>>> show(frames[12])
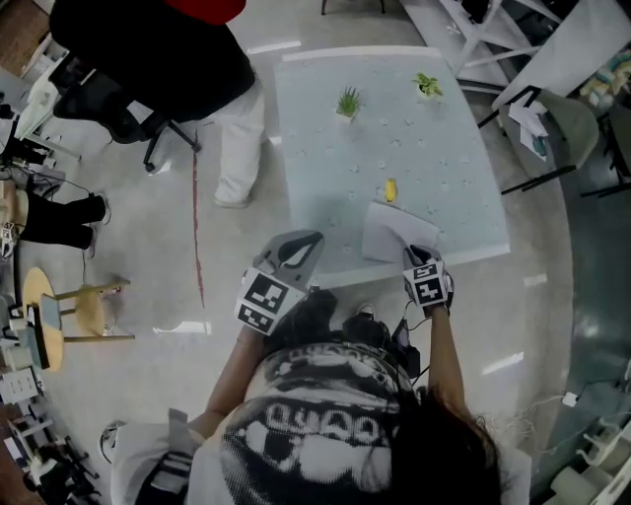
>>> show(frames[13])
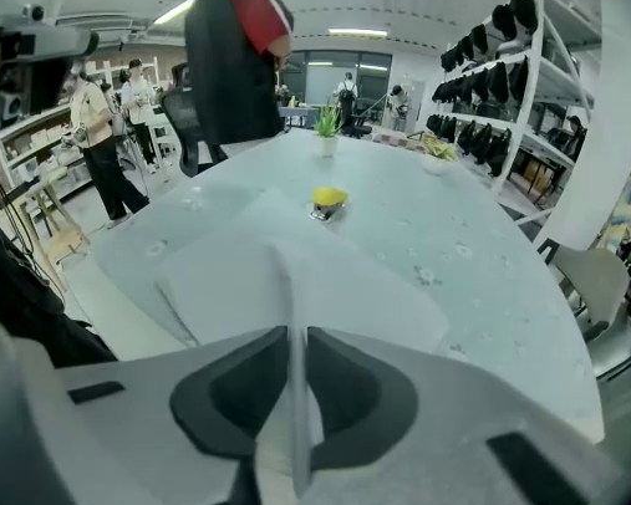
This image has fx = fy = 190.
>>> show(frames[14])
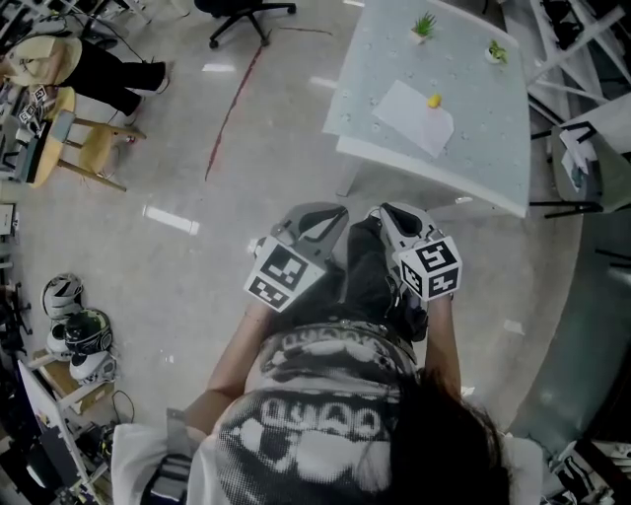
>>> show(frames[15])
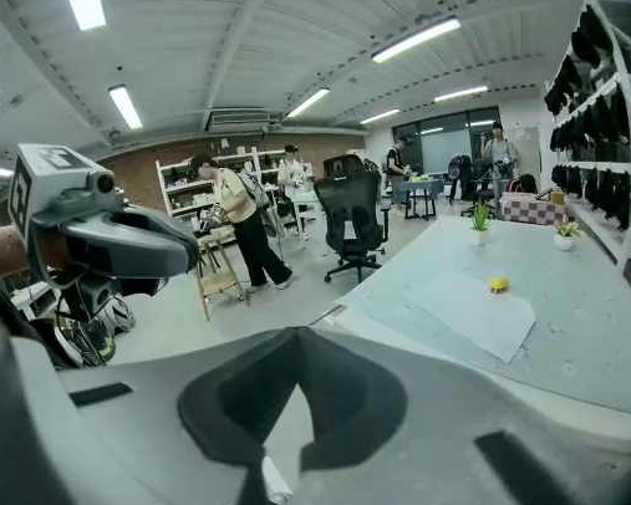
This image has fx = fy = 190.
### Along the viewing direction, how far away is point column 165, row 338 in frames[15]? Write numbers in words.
one hundred thirty centimetres

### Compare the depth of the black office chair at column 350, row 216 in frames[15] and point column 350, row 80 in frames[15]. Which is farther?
point column 350, row 80 in frames[15]

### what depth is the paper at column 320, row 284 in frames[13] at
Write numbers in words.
fourteen centimetres

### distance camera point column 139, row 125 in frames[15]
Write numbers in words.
one hundred ninety-three centimetres

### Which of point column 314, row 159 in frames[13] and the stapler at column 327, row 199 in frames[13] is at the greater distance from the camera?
point column 314, row 159 in frames[13]

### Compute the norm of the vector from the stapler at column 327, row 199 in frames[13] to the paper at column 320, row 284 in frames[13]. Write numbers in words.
ten centimetres

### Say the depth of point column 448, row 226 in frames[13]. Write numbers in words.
twenty-four centimetres

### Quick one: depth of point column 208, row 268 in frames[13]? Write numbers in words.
thirteen centimetres

